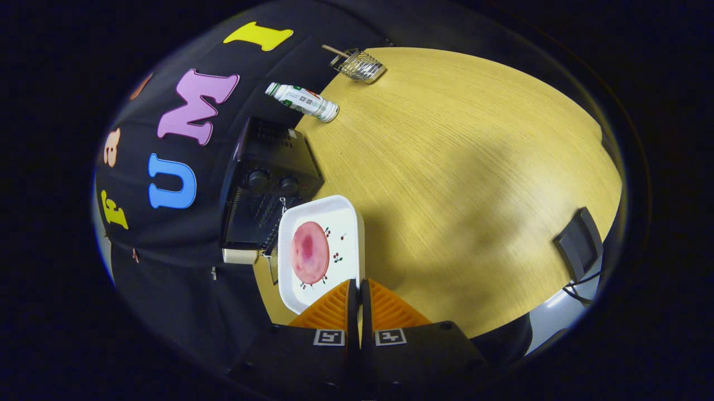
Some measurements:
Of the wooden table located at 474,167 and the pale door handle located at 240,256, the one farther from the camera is the pale door handle.
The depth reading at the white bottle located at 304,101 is 33.1cm.
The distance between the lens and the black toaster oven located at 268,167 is 27.7cm.
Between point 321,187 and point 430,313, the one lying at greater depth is point 321,187.
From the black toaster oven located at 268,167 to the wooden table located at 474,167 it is 31.0cm.
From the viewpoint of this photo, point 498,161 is 16.2cm away.
